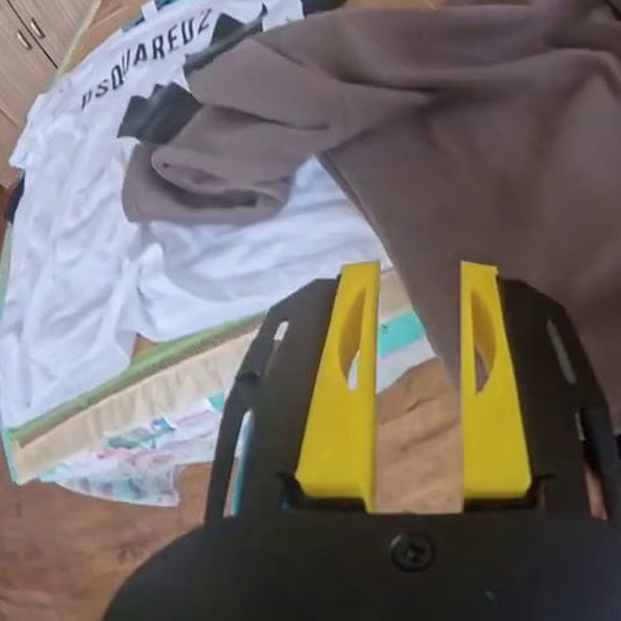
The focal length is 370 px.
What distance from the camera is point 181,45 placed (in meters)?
0.505

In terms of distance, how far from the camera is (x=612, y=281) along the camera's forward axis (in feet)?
0.694

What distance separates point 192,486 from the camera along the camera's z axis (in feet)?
3.063

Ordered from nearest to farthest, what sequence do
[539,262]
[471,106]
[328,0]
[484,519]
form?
[484,519] → [539,262] → [471,106] → [328,0]

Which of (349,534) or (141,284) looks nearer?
(349,534)

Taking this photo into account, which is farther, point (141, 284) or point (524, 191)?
point (141, 284)

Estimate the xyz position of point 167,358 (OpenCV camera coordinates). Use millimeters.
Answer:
(-134, 46, 341)

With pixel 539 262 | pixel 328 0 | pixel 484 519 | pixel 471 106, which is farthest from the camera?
pixel 328 0

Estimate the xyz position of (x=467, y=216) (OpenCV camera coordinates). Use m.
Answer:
(0.121, -0.074, 0.264)

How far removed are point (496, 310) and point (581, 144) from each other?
0.921 ft

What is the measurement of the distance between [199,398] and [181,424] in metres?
0.048

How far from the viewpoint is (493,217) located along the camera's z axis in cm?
25.8

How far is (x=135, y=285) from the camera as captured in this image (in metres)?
0.337

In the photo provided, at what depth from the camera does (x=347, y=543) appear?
0.173 feet

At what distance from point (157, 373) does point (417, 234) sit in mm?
266

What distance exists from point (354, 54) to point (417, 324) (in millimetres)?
261

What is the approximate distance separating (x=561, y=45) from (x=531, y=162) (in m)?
0.197

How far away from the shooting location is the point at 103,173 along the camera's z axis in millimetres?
449

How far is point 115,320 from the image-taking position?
1.079ft

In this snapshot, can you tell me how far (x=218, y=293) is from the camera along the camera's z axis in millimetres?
326

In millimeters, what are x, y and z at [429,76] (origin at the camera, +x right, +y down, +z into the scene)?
(104, -227, 297)

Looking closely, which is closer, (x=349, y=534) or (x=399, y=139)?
(x=349, y=534)

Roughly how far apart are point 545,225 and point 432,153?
0.382 feet
